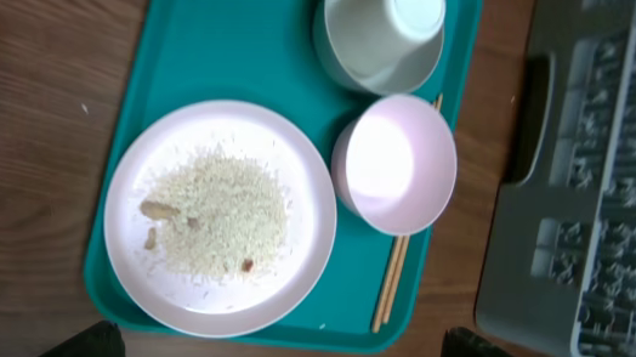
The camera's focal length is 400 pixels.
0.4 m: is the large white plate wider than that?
no

